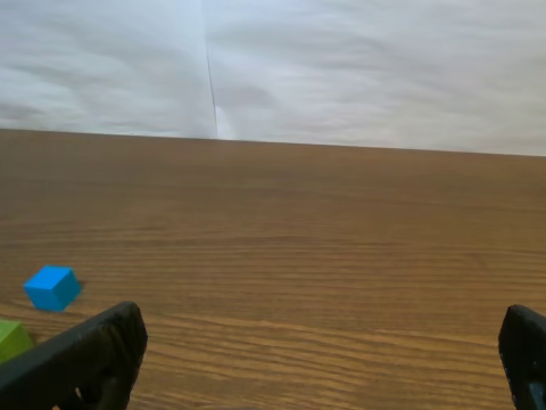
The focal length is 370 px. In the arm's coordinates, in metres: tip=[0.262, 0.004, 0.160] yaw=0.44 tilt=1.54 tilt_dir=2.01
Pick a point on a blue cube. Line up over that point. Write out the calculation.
Blue cube: pixel (51, 288)
Where the gripper would land: below the image
Gap right in the image ≈ -0.224 m
Gap up in the image ≈ 0.158 m
Image right, in the arm's axes = (cos(yaw), sin(yaw)) = (cos(0.44), sin(0.44)) = (0.905, 0.426)
Image up, in the arm's axes = (-sin(yaw), cos(yaw)) = (-0.426, 0.905)
Move = gap right · image right + gap up · image up = -0.224 · (0.905, 0.426) + 0.158 · (-0.426, 0.905) = (-0.270, 0.048) m
New position = tip + move = (0.262, 0.004) + (-0.270, 0.048) = (-0.008, 0.052) m
Distance to move = √((-0.270)² + 0.048²) = 0.274 m
Lined up to begin with (within 0.02 m)? 0.274 ≥ 0.02, so no
